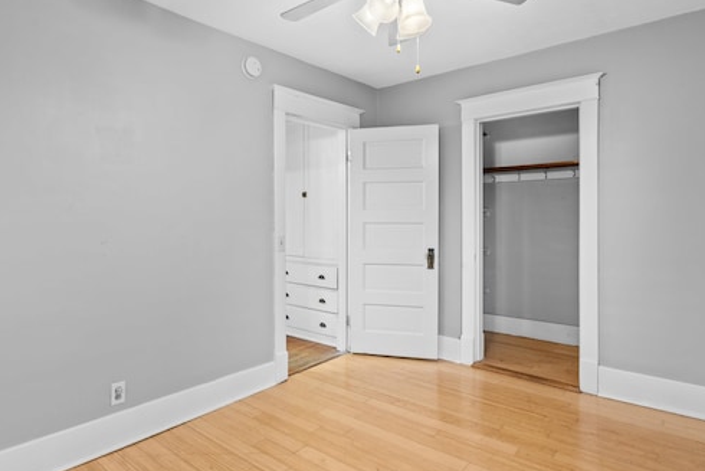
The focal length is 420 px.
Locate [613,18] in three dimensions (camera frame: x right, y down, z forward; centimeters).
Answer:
(174, -145, 278)

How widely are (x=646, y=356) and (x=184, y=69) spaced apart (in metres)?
3.68

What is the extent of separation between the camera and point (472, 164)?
3.69m

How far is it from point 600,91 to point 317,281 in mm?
2960

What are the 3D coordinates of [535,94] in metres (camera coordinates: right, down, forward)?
(1.46, -1.12, 3.32)

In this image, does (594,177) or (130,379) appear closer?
(130,379)

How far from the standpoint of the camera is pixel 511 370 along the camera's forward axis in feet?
11.7

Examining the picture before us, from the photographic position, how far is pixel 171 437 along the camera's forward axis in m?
2.54

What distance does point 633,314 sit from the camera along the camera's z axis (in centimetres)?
297

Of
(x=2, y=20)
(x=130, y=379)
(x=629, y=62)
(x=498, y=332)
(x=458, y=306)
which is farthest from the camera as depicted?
(x=498, y=332)

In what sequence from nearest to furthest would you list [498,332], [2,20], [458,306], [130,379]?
[2,20], [130,379], [458,306], [498,332]

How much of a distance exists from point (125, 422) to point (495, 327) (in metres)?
3.79

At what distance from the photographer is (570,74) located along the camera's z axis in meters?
3.19

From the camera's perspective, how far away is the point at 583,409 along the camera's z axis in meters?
2.87

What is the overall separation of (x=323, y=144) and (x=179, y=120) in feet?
5.82

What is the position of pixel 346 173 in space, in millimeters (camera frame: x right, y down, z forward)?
(-62, -602, 4074)

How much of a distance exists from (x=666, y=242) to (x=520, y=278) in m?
1.90

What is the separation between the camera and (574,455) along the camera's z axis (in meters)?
2.31

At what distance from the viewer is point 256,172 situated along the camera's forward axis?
3.17m

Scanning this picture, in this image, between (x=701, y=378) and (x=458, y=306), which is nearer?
(x=701, y=378)

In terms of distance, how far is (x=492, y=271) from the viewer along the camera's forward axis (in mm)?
4860

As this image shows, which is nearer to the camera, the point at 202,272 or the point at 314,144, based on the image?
the point at 202,272

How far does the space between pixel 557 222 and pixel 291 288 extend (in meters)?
2.94
